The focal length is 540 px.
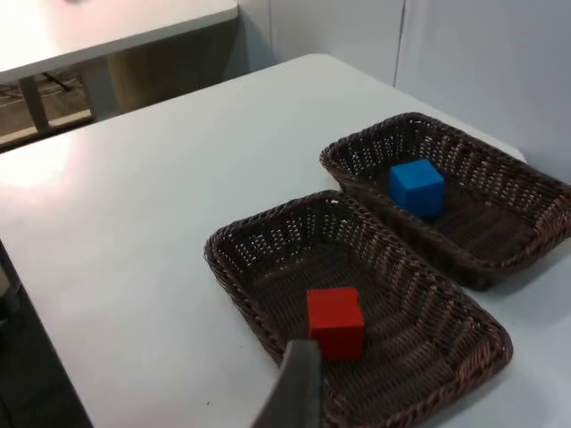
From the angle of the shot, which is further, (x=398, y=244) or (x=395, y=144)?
(x=395, y=144)

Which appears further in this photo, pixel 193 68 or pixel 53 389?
pixel 193 68

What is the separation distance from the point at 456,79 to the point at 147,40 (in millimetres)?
713

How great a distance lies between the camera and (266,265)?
0.630 meters

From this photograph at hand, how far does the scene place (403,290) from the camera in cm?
57.4

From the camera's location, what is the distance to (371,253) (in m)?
0.612

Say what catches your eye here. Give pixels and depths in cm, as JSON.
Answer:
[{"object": "red cube", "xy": [336, 322], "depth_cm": 50.3}, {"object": "blue cube", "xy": [417, 187], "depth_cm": 65.0}]

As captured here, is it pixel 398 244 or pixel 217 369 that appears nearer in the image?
pixel 217 369

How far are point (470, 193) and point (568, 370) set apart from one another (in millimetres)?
269

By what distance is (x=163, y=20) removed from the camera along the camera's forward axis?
4.188 ft

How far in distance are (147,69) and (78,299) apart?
3.186 ft

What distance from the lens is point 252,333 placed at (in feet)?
1.881

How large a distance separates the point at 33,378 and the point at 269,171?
3.188 feet

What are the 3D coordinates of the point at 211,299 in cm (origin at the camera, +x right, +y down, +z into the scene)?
(-8.3, 7.9, 61.0)

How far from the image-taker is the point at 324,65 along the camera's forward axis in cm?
107.7

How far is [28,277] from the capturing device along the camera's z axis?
0.643 metres

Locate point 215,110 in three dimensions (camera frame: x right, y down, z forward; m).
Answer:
(-0.120, -0.208, 0.948)

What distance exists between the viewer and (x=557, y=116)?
0.759 m
